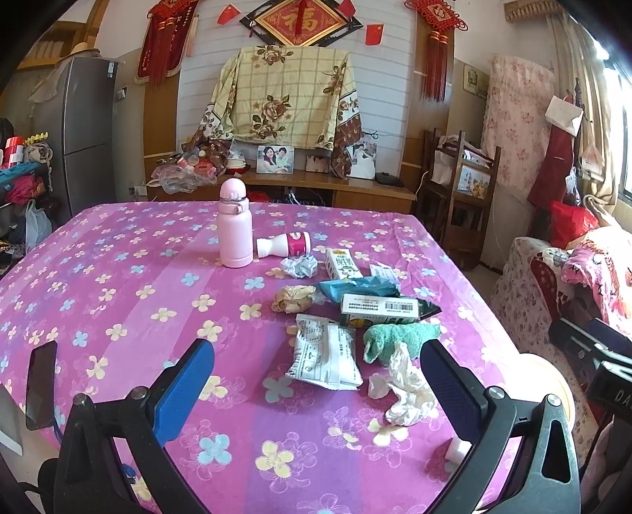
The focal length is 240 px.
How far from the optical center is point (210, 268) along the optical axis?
1.490 feet

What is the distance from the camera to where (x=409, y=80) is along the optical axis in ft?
4.236

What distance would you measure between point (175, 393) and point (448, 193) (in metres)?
1.632

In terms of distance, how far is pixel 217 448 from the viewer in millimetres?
181

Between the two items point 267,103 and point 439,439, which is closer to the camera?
point 439,439

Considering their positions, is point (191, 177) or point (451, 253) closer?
point (191, 177)

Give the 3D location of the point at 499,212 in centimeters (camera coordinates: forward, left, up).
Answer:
(134.3, -133.4, 42.6)

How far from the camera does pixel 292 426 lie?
217 millimetres

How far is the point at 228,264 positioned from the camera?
0.456 meters

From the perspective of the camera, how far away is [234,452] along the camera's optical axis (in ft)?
0.596

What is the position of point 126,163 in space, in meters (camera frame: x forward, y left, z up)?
(1.490, 1.660, 0.950)

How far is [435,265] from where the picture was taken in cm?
55.3

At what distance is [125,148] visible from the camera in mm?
1411

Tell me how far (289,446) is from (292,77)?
1.767 metres

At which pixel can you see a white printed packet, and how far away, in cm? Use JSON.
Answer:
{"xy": [324, 356], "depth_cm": 25.5}

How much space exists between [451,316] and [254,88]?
1.680m

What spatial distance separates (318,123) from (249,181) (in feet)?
1.998

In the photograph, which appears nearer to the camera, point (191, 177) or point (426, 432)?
point (426, 432)
